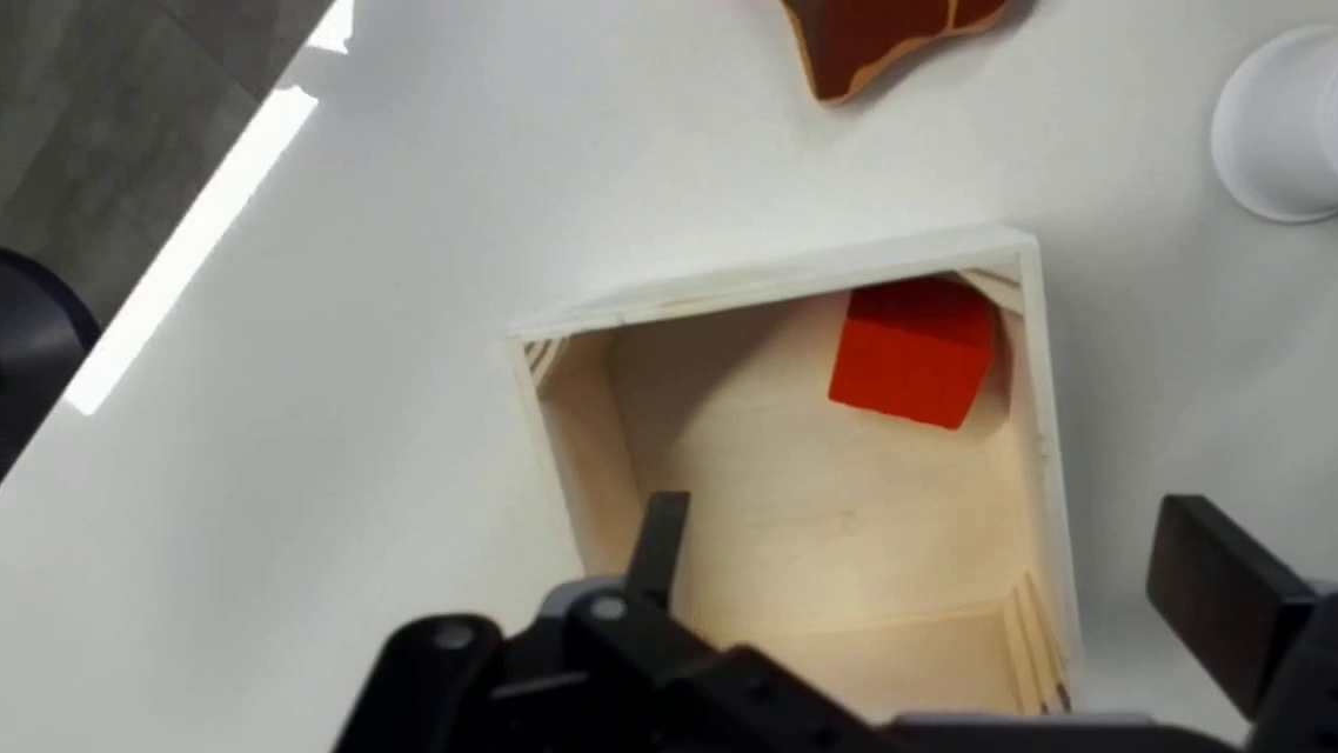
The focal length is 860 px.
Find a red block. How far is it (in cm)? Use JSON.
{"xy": [920, 321], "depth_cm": 23.1}
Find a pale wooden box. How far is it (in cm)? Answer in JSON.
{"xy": [877, 562], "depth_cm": 28.8}
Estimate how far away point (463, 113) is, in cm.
26.6
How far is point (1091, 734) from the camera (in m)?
0.094
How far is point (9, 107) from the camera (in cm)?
125.9
